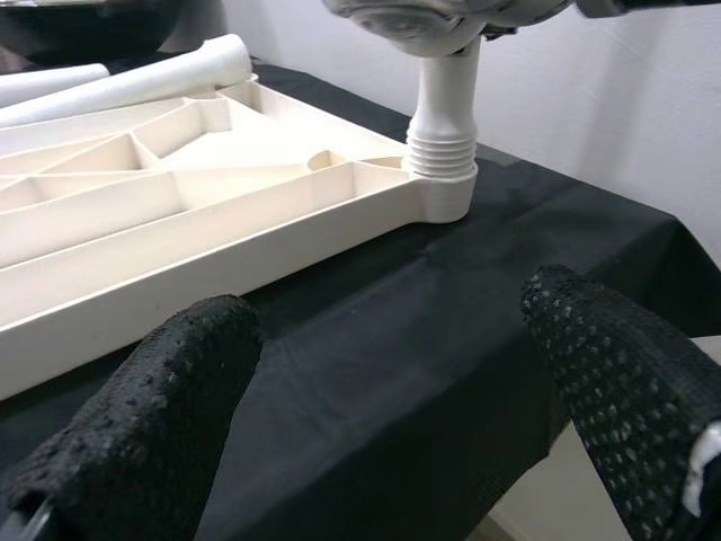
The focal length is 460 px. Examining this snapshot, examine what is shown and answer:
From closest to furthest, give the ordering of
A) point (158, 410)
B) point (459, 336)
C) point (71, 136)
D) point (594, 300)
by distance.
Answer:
point (158, 410) → point (594, 300) → point (459, 336) → point (71, 136)

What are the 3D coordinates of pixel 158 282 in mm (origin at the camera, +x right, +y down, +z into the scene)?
(-98, 5, 226)

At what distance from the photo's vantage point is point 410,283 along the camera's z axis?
0.908 ft

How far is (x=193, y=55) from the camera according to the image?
1.555 ft

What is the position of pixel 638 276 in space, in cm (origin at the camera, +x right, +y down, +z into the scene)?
(21.3, 0.3, 35.0)

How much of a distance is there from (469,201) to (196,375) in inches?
11.98

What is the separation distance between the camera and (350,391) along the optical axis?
0.21 meters

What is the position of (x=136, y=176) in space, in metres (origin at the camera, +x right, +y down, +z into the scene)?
(-0.158, -0.069, 0.329)

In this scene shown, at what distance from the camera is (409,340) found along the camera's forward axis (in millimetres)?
240

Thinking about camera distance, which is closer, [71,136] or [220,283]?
[220,283]

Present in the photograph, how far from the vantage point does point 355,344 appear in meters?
0.24

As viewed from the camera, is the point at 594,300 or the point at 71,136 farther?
the point at 71,136

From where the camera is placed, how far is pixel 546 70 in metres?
0.42

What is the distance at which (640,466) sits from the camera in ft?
0.22

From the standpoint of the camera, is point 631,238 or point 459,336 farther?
point 631,238

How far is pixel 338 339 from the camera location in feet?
0.78

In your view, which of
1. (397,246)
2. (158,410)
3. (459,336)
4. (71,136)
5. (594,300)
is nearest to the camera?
(158,410)

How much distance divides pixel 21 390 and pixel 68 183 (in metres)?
0.16

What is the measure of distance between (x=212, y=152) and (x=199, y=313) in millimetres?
380

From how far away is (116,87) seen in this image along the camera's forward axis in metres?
0.42

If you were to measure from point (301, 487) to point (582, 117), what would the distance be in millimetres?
389

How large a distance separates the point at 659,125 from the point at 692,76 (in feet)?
0.13
